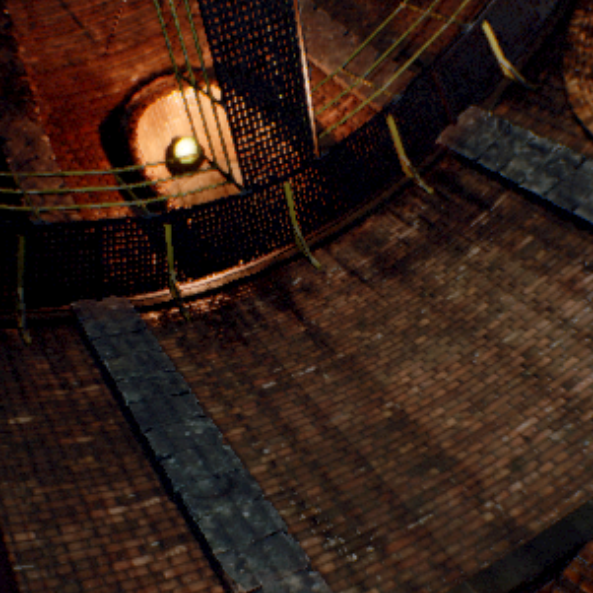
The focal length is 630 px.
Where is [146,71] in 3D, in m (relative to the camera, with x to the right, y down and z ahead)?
(-2.47, -3.57, 10.95)

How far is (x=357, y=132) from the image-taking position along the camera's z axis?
27.1ft

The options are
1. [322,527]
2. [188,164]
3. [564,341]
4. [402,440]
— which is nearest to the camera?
[322,527]

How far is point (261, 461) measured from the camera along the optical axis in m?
5.82

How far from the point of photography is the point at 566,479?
556 centimetres

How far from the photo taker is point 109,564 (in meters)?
4.49

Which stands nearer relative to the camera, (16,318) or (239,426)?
(239,426)

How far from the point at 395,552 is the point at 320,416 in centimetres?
171

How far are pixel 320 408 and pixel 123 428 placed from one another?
2.00 meters

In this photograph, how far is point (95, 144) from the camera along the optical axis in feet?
33.0

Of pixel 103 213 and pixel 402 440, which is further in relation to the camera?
pixel 103 213

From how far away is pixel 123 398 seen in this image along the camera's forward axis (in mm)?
6045

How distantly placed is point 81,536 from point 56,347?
2.68 metres

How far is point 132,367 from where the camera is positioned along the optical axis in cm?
645

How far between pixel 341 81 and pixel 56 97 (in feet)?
14.5

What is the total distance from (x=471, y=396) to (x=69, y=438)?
13.0 ft

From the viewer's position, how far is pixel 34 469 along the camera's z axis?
5120mm

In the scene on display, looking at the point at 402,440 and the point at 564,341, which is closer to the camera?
the point at 402,440

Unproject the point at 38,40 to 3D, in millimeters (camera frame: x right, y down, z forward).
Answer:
(-4084, -3928, 10576)

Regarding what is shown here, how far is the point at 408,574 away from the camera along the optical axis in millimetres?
4897

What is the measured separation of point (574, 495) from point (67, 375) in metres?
5.02

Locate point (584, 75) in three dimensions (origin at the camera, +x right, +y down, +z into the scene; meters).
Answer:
(3.53, -2.63, 8.39)

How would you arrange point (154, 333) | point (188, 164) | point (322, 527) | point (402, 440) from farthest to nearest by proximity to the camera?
1. point (188, 164)
2. point (154, 333)
3. point (402, 440)
4. point (322, 527)
